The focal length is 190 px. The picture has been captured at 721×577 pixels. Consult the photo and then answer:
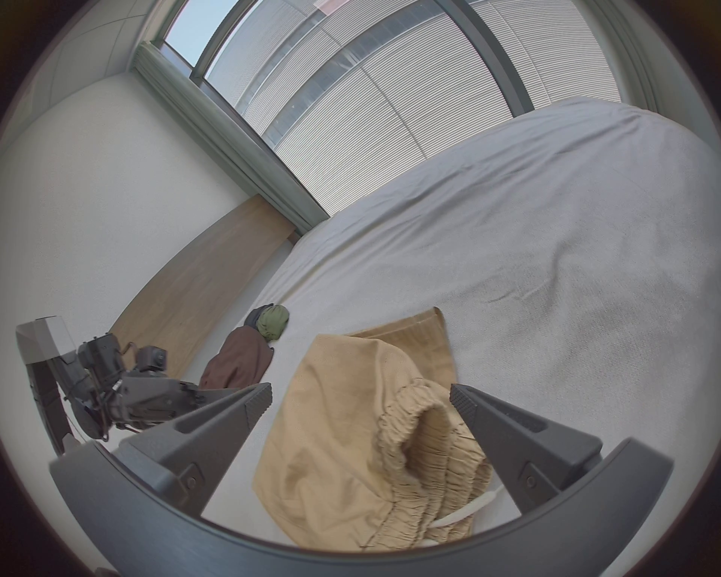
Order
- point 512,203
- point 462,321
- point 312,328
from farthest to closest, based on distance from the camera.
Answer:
point 312,328
point 512,203
point 462,321

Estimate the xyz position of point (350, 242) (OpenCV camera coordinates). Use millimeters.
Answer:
(-29, -139, 577)

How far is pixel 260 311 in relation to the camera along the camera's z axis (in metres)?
0.570

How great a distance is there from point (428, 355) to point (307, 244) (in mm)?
992

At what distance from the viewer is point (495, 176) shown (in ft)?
1.097

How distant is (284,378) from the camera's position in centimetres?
33.9

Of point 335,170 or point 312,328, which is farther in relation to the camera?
point 335,170

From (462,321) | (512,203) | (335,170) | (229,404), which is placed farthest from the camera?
(335,170)

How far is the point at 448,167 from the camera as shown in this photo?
1.847ft

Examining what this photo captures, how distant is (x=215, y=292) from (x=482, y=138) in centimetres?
142.5

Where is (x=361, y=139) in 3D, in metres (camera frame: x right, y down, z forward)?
(0.010, -0.874, 0.976)

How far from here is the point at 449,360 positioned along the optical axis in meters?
0.172

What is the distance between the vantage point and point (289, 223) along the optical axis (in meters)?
1.368

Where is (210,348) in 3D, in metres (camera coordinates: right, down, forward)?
(-0.728, 0.292, 0.788)

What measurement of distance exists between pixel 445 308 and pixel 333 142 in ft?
4.057

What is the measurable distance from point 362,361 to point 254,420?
13.6 cm

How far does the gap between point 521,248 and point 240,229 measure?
1.327 m

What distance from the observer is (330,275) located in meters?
0.521

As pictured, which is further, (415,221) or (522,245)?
(415,221)

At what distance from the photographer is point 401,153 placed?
0.986m

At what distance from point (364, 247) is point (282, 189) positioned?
39.54 inches

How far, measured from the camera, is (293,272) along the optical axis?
0.825m

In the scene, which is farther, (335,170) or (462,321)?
(335,170)
